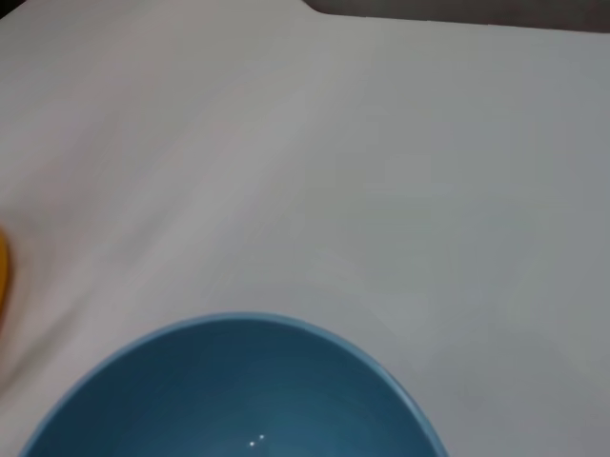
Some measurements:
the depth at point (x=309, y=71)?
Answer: ~47.0 centimeters
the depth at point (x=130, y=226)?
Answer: ~39.1 centimeters
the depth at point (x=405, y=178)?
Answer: ~35.7 centimeters
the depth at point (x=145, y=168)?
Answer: ~43.4 centimeters
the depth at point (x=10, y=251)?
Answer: ~40.4 centimeters
